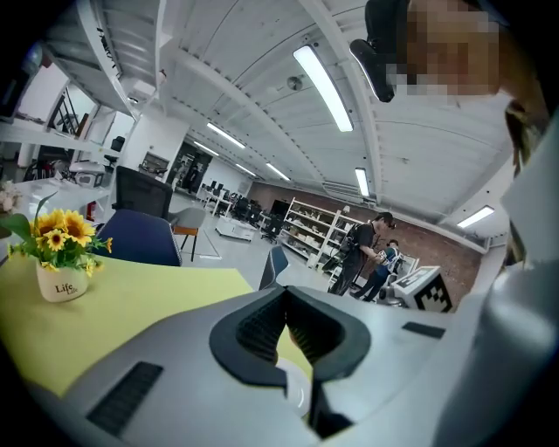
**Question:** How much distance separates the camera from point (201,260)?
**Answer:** About 1.8 m

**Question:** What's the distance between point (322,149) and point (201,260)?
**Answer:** About 3.3 m

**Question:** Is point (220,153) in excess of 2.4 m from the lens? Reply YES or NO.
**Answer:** YES

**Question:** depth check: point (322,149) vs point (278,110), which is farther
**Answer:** Point (322,149)

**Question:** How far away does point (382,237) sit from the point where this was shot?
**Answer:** About 3.3 m

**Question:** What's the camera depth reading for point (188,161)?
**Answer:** About 4.3 m

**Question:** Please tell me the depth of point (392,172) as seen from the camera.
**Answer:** About 2.2 m

